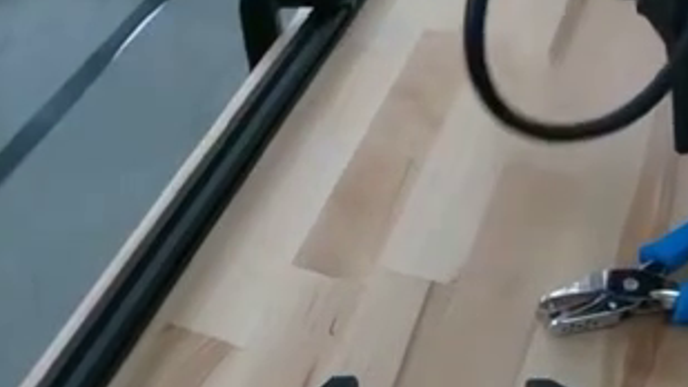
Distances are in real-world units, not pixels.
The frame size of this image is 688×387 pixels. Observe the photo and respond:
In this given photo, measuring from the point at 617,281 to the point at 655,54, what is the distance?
20.4 centimetres

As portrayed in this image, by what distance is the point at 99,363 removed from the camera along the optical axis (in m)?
0.34

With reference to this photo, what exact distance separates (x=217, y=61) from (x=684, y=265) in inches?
67.51

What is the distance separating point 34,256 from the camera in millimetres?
1546

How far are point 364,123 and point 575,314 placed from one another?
0.18 m

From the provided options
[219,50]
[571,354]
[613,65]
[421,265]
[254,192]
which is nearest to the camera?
[571,354]

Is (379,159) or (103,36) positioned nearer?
(379,159)

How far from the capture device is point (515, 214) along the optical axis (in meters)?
0.39

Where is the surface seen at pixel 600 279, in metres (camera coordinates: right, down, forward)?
(0.124, 0.042, 0.341)

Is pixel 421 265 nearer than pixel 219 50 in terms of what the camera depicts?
Yes

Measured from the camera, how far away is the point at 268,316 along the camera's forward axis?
14.20 inches

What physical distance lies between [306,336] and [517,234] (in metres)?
0.12

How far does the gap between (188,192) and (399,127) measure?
0.438 feet

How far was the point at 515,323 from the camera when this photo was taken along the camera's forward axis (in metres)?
0.34

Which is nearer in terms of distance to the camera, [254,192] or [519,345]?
[519,345]

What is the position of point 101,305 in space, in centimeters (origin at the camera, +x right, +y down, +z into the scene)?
(-11.9, 5.6, 35.6)

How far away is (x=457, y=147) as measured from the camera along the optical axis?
43.2 cm

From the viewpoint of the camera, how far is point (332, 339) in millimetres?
348

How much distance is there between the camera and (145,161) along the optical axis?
1.72 meters

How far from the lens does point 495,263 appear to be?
370mm

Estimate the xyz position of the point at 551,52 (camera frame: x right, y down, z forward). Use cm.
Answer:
(13.8, -9.2, 48.7)

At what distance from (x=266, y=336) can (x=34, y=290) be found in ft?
4.20

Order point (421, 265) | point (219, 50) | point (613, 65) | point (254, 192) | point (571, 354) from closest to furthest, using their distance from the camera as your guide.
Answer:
point (571, 354), point (421, 265), point (254, 192), point (613, 65), point (219, 50)
